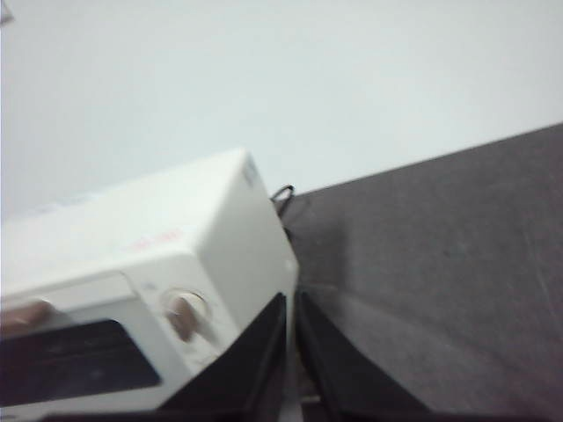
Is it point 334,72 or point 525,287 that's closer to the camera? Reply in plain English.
Point 525,287, I think.

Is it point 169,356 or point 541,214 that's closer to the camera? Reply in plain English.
Point 169,356, I think.

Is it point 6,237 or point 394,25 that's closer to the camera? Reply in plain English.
Point 6,237, I think.

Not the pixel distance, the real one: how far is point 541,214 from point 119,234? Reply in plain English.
approx 0.498 meters

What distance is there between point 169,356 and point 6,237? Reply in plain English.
The distance is about 0.274 meters.

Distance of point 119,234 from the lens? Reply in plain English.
About 0.357 meters.

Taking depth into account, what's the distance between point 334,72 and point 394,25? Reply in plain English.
Somewhere around 0.117 meters.

